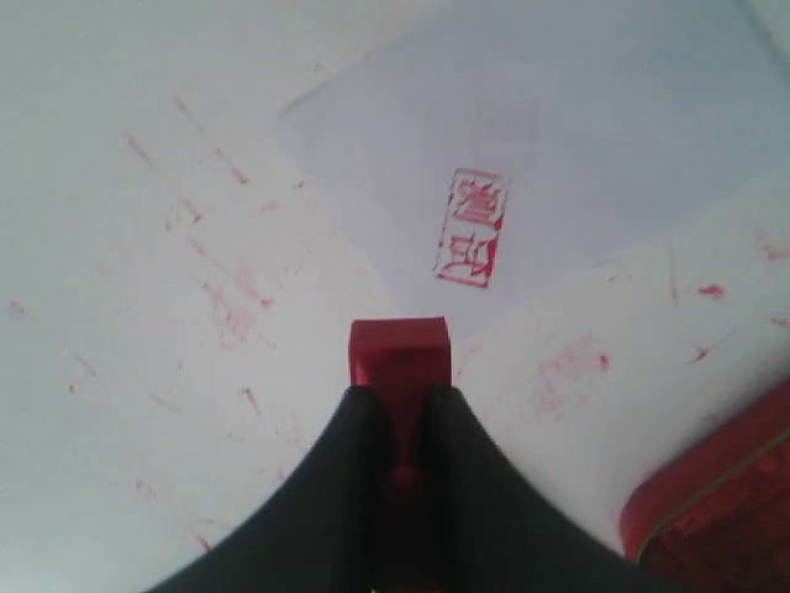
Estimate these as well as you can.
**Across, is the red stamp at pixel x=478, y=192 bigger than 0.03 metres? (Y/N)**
N

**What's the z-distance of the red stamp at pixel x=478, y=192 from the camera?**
20.9 centimetres

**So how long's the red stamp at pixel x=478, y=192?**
4.0 centimetres

